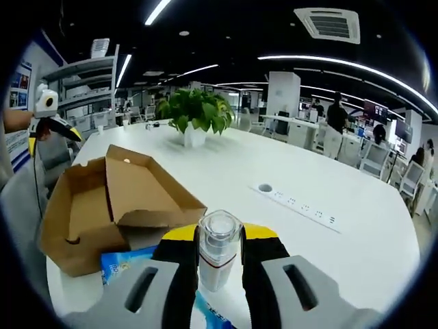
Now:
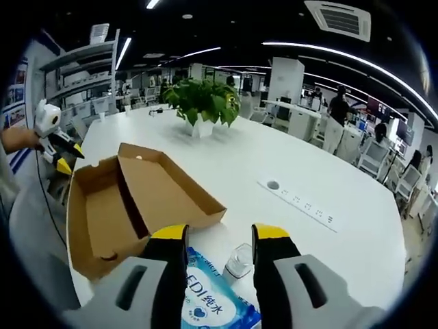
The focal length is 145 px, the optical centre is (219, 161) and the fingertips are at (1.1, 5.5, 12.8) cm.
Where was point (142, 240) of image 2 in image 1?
[105, 227]
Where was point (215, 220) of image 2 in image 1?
[192, 218]
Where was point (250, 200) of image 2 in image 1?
[240, 202]
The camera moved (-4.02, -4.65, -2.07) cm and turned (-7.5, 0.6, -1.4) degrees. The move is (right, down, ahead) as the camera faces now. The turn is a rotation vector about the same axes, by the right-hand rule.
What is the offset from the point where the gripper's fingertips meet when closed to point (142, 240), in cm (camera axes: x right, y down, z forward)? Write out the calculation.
Same point in image 1: (105, 227)
Lens distortion: significant, but it mostly cancels in the depth
Without the rotation = (105, 227) rotated by (7.5, -0.6, 1.4) degrees = (107, 203)
Shift in y = 203 - 240 = -37 px
Pixels from centre = 203 - 161 = 42 px
Depth = (focal length * move down - pixels from centre * move ahead) / shift = (145 * (-4.65) - 42 * (-2.07)) / (-37) = (-674.25 - (-86.94)) / (-37) = -587.31 / (-37) = 15.9 cm
Right of the camera: about -10.9 cm
Down from the camera: about 11.1 cm
Offset = (right, down, depth) - fingertips = (-10.9, 11.1, 15.9) - (1.1, 5.5, 12.8) = (-12.0, 5.6, 3.1) cm
Would closing now pinch that exact spot? no
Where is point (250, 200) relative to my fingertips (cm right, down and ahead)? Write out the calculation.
Same point in image 1: (240, 202)
Lens distortion: small
Without the rotation = (240, 202) rotated by (7.5, -0.6, 1.4) degrees = (237, 183)
Shift in y = 183 - 200 = -17 px
Pixels from centre = 183 - 161 = 22 px
Depth = (focal length * move down - pixels from centre * move ahead) / shift = (145 * (-4.65) - 22 * (-2.07)) / (-17) = (-674.25 - (-45.54)) / (-17) = -628.71 / (-17) = 37.0 cm
Right of the camera: about 8.2 cm
Down from the camera: about 10.2 cm
Offset = (right, down, depth) - fingertips = (8.2, 10.2, 37.0) - (1.1, 5.5, 12.8) = (7.1, 4.7, 24.2) cm
Would closing now pinch that exact spot? no
